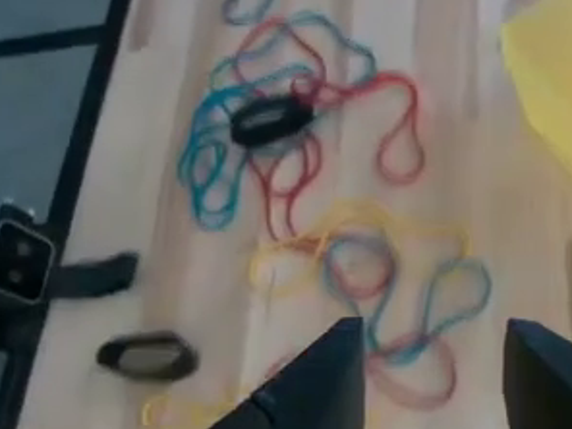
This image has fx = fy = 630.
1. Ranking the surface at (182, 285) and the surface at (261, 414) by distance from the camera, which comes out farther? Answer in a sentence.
Of the surface at (182, 285) and the surface at (261, 414), the more remote from the camera is the surface at (182, 285).
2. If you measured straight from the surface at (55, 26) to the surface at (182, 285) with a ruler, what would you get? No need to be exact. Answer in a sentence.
The 3D distance between the surface at (55, 26) and the surface at (182, 285) comes to 179 cm.
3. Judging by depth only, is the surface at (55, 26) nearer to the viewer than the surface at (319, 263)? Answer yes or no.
no
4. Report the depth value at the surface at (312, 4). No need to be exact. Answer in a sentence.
From the lens, the surface at (312, 4) is about 46 cm away.
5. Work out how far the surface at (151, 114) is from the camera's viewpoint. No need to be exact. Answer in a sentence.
Looking through the camera, the surface at (151, 114) is about 47 cm away.
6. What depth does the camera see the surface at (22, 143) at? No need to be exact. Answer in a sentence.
The surface at (22, 143) sits 179 cm from the camera.
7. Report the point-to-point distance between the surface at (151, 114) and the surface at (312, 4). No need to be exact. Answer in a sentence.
The 3D distance between the surface at (151, 114) and the surface at (312, 4) comes to 14 cm.
